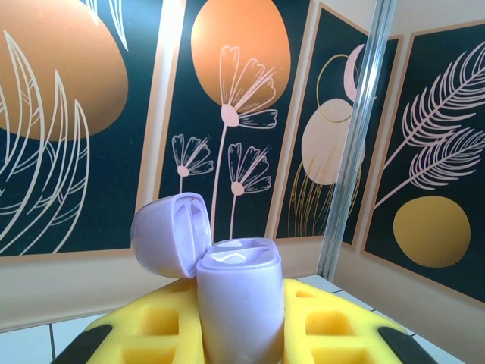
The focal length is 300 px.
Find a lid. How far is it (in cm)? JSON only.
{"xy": [170, 229], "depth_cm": 7.2}
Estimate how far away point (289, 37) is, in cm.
71.0
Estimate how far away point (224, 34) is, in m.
0.615
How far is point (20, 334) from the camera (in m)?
0.470
